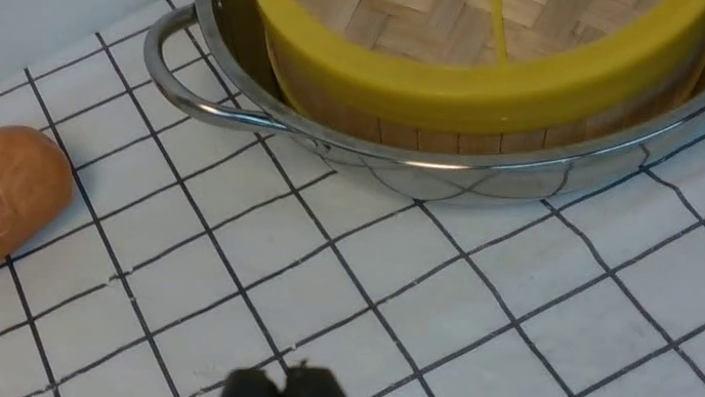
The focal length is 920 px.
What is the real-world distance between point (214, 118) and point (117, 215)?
0.329 ft

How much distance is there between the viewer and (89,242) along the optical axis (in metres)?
0.453

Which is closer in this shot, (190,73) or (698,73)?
(698,73)

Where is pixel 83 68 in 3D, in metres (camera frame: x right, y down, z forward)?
(-0.157, -0.076, 0.530)

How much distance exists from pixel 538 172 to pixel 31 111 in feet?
0.955

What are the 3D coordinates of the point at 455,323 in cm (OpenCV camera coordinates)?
(4.4, 5.4, 40.7)

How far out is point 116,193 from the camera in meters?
0.471

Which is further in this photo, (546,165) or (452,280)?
(452,280)

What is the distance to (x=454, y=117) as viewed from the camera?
38.5 centimetres

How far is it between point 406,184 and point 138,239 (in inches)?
5.38

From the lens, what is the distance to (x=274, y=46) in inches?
17.21

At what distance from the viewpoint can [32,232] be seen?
1.452 feet

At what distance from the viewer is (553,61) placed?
1.240ft

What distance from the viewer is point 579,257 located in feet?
1.384

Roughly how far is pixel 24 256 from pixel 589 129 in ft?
0.901

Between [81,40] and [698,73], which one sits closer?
[698,73]

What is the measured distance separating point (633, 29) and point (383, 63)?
0.325ft

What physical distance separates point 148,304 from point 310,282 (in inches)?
3.06

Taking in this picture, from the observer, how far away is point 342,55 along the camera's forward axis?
399 mm

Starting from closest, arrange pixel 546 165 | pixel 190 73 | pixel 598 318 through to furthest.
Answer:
pixel 546 165 → pixel 598 318 → pixel 190 73

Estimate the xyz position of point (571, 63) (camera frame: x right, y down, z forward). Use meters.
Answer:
(0.085, -0.053, 0.376)

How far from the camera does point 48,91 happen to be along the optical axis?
521mm

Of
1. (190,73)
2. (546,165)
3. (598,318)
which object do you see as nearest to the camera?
(546,165)
